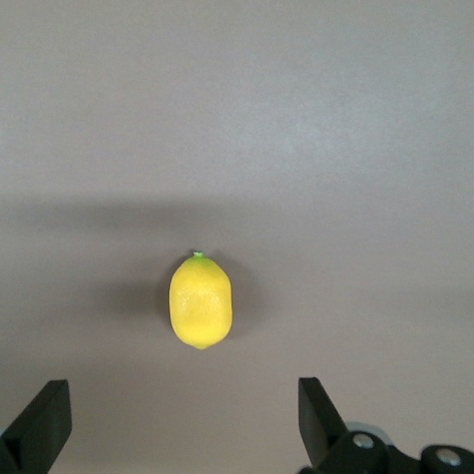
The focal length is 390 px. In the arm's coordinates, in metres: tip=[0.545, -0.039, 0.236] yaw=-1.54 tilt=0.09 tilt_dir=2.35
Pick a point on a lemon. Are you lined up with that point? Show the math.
Lemon: at (200, 286)
Where the gripper would land: (210, 270)
Offset right in the picture ≈ -0.008 m
Offset up in the picture ≈ -0.012 m
Picture right, in the arm's axes = (cos(yaw), sin(yaw)) = (cos(-1.54), sin(-1.54)) = (0.031, -1.000)
Picture up, in the arm's axes = (-sin(yaw), cos(yaw)) = (1.000, 0.031)
Move = offset right × picture right + offset up × picture up = -0.008 × (0.031, -1.000) + (-0.012) × (1.000, 0.031) = (-0.012, 0.008) m
Target = tip + move = (0.545, -0.039) + (-0.012, 0.008) = (0.533, -0.031) m
Length of the move = √((-0.012)² + 0.008²) = 0.014 m
Lined up (within 0.02 m)? 0.014 < 0.02, so yes
